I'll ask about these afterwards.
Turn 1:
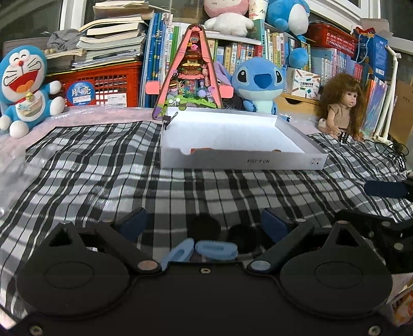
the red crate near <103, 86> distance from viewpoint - 468 millimeters
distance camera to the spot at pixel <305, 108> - 587 millimeters
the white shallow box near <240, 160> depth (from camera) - 280 millimeters
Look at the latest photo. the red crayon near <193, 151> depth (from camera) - 265 millimeters
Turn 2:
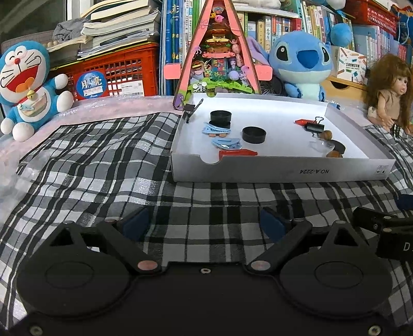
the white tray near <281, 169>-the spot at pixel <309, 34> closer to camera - the white tray near <281, 169>
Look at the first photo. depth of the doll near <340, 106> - 502 millimeters
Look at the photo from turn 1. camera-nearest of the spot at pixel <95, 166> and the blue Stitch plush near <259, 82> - the spot at pixel <95, 166>
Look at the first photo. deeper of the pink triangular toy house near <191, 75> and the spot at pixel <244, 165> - the pink triangular toy house near <191, 75>
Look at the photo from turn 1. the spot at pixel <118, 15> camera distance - 403 millimeters
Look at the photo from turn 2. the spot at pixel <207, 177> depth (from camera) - 182 millimeters
